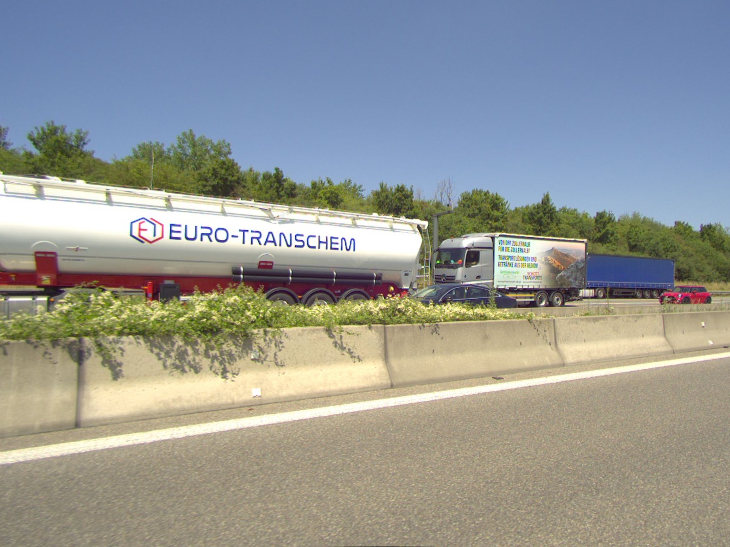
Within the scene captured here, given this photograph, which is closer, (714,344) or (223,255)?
(714,344)

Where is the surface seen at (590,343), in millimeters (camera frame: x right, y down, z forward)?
(4250, 1264, 8276)

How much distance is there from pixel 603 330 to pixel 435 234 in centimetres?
896

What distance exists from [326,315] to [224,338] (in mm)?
1399

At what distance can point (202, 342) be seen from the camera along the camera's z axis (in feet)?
16.7

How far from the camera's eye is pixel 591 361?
771 centimetres

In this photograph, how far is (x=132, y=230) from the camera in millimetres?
12277

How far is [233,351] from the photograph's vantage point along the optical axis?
5304mm

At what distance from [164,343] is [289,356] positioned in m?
1.42

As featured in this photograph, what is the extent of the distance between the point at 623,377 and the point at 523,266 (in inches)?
721

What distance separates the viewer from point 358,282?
52.3ft

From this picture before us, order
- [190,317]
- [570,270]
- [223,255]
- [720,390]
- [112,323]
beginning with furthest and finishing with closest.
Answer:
[570,270] → [223,255] → [720,390] → [190,317] → [112,323]

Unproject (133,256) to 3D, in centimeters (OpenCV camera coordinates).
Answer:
(-631, -45, 1258)

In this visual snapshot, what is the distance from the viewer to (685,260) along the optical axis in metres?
63.9

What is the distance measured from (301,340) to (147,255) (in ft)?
28.7

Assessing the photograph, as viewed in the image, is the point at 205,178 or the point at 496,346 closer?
the point at 496,346

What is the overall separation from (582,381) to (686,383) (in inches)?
60.5

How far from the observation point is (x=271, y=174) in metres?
42.2

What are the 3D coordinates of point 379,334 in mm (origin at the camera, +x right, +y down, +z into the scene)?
(208, 819, 6233)

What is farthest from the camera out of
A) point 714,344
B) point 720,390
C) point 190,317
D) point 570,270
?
point 570,270

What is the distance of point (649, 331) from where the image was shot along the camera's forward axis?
30.5 feet

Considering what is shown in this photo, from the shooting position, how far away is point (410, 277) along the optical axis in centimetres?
1677

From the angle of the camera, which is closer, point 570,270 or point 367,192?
point 570,270
